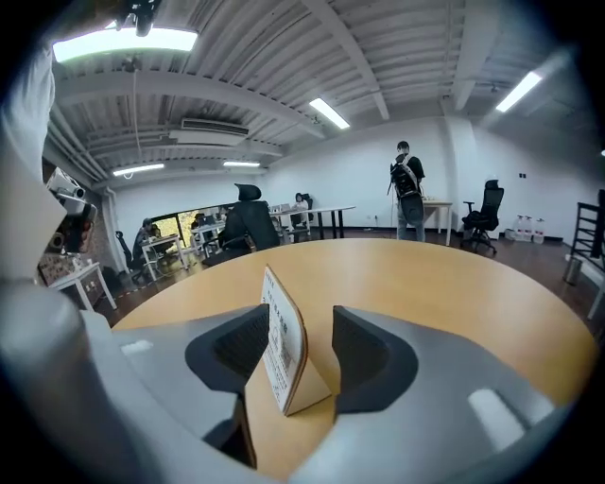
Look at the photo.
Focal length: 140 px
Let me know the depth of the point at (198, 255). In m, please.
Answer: The camera is 3.60 metres from the point at (198, 255).
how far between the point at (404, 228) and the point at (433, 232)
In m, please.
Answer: They're about 1.48 metres apart.
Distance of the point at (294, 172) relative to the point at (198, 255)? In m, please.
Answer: Straight line: 3.97 metres.
